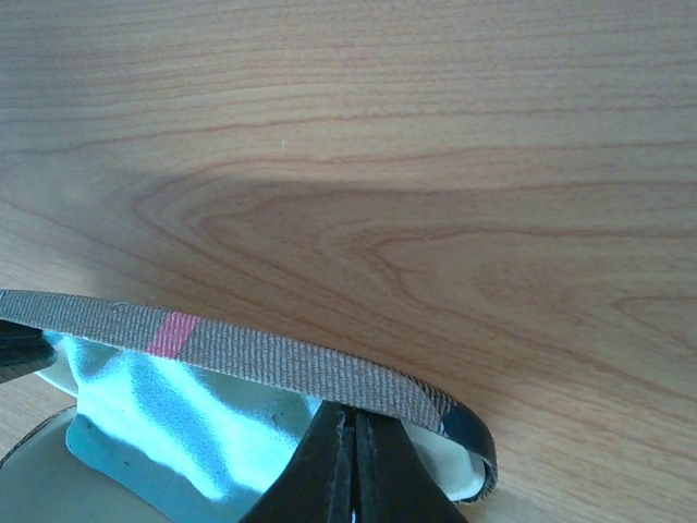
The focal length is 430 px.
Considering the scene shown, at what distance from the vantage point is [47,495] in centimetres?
14.7

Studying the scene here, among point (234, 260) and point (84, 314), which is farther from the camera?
point (234, 260)

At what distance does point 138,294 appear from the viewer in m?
0.166

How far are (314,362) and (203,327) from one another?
0.031 m

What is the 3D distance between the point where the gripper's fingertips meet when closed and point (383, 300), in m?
0.041

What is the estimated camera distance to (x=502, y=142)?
11.8 centimetres

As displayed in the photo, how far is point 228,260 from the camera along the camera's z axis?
15.1 centimetres

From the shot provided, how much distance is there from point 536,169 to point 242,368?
0.301 feet

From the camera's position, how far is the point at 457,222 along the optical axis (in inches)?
4.81

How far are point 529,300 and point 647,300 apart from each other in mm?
27

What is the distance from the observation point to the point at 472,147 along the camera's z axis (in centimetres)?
12.1

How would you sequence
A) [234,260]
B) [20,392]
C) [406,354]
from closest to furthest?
[406,354], [234,260], [20,392]

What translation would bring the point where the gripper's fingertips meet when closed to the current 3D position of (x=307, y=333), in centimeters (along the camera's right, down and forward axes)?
(-1.5, -0.8, 4.3)

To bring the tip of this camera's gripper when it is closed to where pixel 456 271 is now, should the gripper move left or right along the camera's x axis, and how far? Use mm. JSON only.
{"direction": "right", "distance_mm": 30}

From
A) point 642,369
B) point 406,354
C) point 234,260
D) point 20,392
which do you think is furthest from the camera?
point 20,392

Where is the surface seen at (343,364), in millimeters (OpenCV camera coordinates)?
(-1, 23, 95)

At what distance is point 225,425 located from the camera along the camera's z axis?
0.448 ft

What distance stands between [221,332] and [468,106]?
92 millimetres

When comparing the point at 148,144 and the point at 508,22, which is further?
the point at 148,144

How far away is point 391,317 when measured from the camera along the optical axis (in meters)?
0.129

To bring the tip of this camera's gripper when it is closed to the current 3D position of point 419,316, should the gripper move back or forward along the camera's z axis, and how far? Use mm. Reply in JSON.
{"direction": "forward", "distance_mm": 30}

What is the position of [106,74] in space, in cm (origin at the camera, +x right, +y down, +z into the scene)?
(-10.0, -7.7, 17.5)

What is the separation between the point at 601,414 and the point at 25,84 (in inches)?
10.20

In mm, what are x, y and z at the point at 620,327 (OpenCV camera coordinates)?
(69, 17, 107)

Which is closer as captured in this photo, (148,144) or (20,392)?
(148,144)

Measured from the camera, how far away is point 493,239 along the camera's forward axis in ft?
0.389

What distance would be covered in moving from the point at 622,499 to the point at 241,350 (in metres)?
0.102
